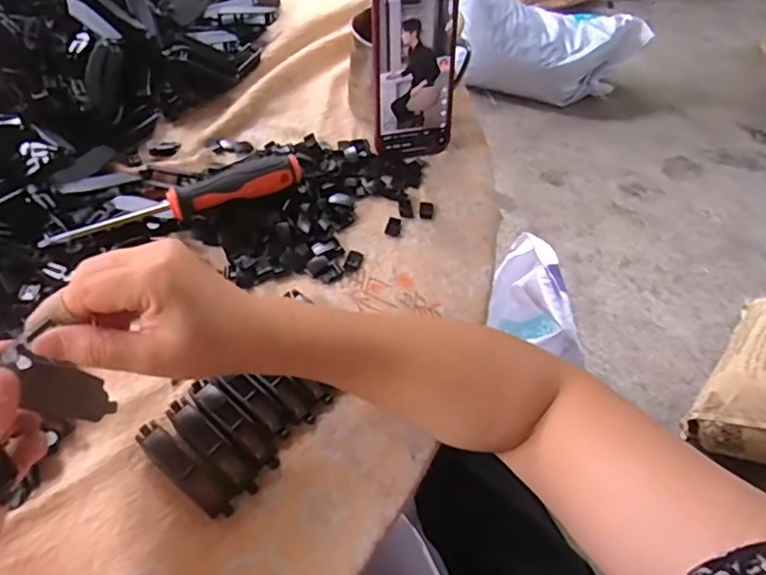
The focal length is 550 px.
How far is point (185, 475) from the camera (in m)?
0.34
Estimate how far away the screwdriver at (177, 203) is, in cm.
44.6
